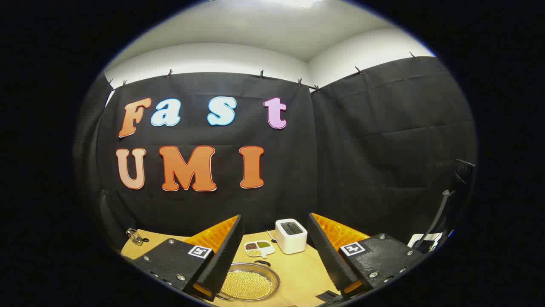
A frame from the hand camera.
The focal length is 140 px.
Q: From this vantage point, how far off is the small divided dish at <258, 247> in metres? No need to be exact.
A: 0.59 m
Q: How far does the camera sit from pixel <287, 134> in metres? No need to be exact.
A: 1.02 m
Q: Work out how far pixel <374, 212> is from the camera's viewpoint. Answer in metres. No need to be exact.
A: 0.59 m
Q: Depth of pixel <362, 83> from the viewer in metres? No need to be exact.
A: 0.69 m
